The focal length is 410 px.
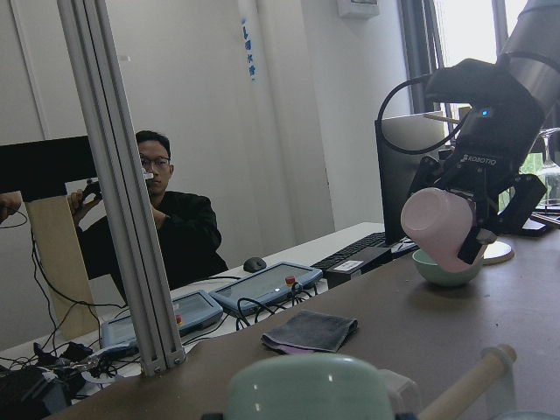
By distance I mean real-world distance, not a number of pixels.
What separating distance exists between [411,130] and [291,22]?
1.64m

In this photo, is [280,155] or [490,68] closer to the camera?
[490,68]

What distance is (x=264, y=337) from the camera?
68.4 centimetres

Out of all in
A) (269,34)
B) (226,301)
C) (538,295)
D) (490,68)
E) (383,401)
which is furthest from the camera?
(269,34)

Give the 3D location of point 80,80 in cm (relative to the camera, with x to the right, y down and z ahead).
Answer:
(-28.4, -18.8, 57.8)

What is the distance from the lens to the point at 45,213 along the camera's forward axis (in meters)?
1.09

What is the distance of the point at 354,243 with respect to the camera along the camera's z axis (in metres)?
1.51

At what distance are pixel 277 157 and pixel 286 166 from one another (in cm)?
8.5

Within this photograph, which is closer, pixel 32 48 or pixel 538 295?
pixel 538 295

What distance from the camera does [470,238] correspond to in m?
0.41

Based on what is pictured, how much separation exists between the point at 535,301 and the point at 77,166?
1.11 meters

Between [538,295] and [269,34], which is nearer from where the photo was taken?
[538,295]

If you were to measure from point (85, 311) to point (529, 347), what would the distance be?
1.07 meters

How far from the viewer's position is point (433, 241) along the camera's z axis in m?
0.41

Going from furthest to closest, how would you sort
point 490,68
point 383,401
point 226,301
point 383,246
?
point 383,246 → point 226,301 → point 490,68 → point 383,401

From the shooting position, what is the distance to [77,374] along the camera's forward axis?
2.805 feet

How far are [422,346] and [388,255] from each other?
2.035ft

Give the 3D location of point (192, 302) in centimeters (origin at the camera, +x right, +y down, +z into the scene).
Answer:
(-25.1, 25.5, 115.5)

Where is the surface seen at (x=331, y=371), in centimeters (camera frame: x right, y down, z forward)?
(1.8, 5.5, 14.0)

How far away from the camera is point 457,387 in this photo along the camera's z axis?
0.23m

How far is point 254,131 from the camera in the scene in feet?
9.41

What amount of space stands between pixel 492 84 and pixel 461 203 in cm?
12.1

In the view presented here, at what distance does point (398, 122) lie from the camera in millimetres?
1072
